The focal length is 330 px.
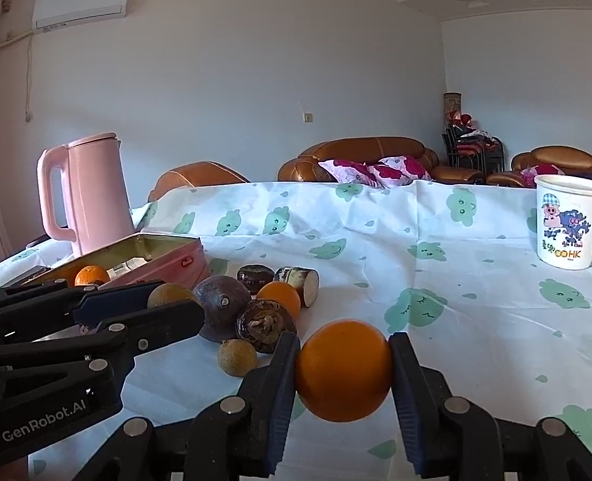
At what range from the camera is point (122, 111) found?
216.5cm

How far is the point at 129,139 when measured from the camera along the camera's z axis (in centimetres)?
225.1

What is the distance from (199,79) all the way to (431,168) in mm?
2651

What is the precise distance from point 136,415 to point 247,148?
2839 mm

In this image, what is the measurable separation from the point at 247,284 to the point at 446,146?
4520 millimetres

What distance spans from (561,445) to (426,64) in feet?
16.17

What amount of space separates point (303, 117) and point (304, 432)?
3.21 metres

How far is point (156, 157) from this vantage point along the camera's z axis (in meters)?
2.41

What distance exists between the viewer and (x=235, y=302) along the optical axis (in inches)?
8.93

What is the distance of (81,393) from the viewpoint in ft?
0.25

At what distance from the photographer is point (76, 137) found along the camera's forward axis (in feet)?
6.56

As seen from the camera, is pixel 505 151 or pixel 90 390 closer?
pixel 90 390

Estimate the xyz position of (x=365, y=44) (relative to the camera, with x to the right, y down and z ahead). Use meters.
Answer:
(0.733, -2.302, 3.293)

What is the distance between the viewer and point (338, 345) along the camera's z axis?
103 millimetres

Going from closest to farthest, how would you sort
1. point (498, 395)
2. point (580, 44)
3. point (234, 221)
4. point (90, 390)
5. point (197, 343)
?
point (90, 390) < point (498, 395) < point (197, 343) < point (234, 221) < point (580, 44)

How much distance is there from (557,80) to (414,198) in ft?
14.24

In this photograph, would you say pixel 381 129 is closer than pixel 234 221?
No

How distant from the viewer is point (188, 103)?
245.2cm

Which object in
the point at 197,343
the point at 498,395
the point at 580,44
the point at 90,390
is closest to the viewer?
the point at 90,390

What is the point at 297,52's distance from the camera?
113.52 inches

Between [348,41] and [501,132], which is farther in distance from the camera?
[501,132]

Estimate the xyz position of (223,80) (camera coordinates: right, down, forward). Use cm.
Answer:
(-66.0, -137.3, 257.2)

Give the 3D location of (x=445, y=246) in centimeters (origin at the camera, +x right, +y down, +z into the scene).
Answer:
(18.4, 0.6, 37.8)
